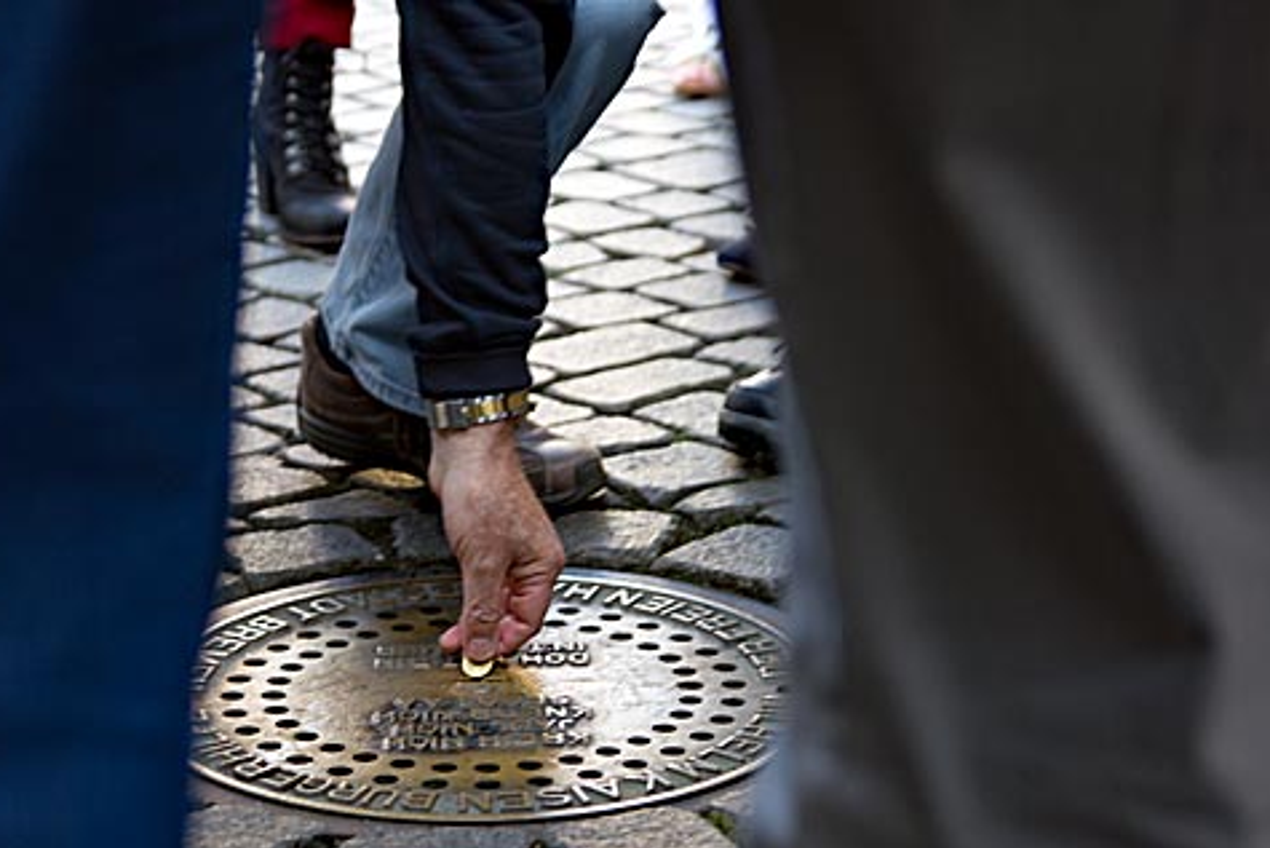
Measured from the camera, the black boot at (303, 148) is 16.1 ft away.
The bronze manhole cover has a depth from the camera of 10.8 ft.
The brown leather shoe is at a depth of 12.5 ft.
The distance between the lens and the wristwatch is 11.1 ft.
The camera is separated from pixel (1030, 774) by 6.6 ft.
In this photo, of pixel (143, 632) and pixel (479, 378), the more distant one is pixel (479, 378).
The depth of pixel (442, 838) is 10.2 ft.
